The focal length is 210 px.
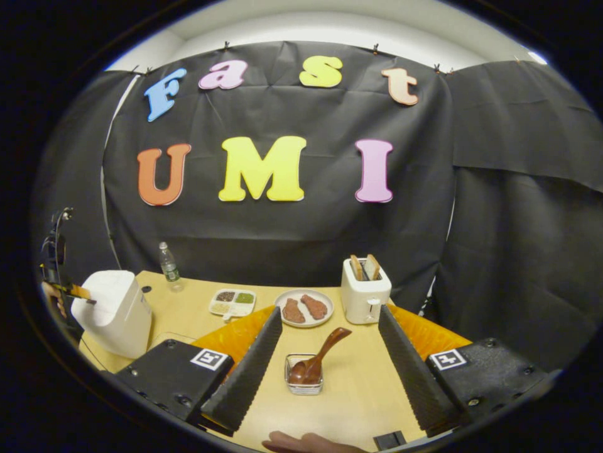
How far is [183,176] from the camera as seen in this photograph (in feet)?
2.576

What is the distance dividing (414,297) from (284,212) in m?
0.875

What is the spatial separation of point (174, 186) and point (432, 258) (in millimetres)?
1333

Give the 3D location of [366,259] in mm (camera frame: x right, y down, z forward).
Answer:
(229, 134, 684)

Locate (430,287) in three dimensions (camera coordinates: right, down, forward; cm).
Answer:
(71.6, 39.6, 92.2)

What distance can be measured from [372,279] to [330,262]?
316 millimetres

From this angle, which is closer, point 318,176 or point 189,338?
point 189,338

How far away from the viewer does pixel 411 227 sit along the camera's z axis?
844mm

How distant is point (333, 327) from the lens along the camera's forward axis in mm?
554

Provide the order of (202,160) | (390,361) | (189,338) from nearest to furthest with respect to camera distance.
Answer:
1. (390,361)
2. (189,338)
3. (202,160)

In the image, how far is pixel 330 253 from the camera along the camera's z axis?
34.53 inches

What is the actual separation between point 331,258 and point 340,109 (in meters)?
0.787

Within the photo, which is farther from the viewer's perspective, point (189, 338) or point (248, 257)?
point (248, 257)

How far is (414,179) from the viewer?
2.647ft

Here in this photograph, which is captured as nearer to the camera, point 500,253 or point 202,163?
point 500,253

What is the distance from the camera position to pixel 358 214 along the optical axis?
2.759 feet

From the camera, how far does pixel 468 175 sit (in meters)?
0.678

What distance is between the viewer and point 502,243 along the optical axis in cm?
48.8

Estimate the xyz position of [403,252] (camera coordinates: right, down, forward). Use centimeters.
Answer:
(48.6, 14.2, 87.4)

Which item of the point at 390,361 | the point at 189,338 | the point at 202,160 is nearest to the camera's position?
the point at 390,361

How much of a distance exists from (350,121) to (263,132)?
0.391 meters

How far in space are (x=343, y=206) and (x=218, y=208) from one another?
21.19 inches

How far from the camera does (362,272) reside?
2.016ft
